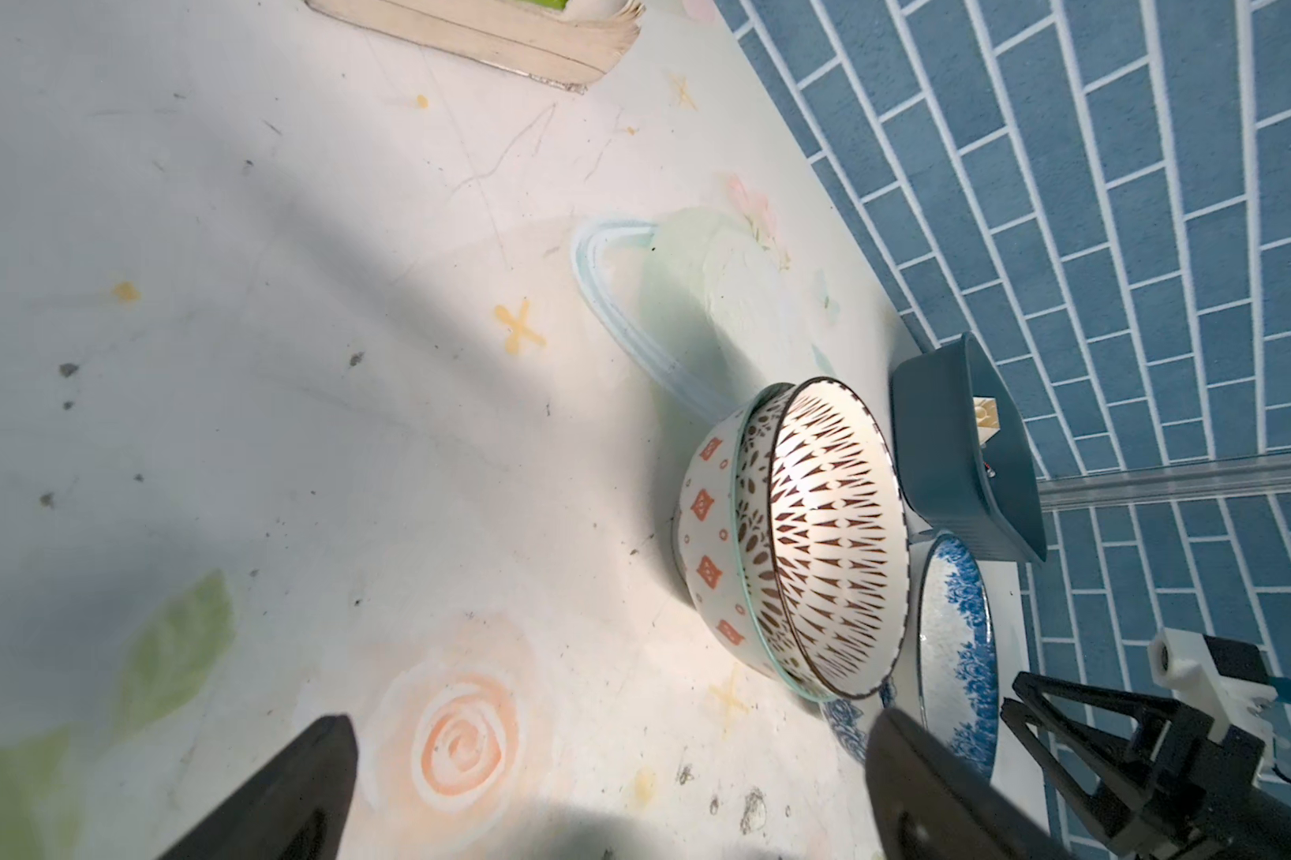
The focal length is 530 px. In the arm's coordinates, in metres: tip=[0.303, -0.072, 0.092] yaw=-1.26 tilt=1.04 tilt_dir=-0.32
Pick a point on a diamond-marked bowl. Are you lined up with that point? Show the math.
Diamond-marked bowl: at (708, 570)
Going straight down, the gripper lands at: (401, 677)
Gap right in the picture ≈ 0.090 m
Gap up in the picture ≈ 0.028 m
Picture right, in the arm's axes = (cos(yaw), sin(yaw)) = (cos(-1.26), sin(-1.26)) = (0.306, -0.952)
Picture up, in the arm's axes = (-sin(yaw), cos(yaw)) = (0.952, 0.306)
Move = gap right * picture right + gap up * picture up = 0.090 * (0.306, -0.952) + 0.028 * (0.952, 0.306) = (0.054, -0.077) m
New position = tip + move = (0.303, -0.072) + (0.054, -0.077) = (0.357, -0.149) m
Length of the move = sqrt(0.054^2 + (-0.077)^2) = 0.094 m
Lined up (within 0.02 m)? 0.094 >= 0.02, so no
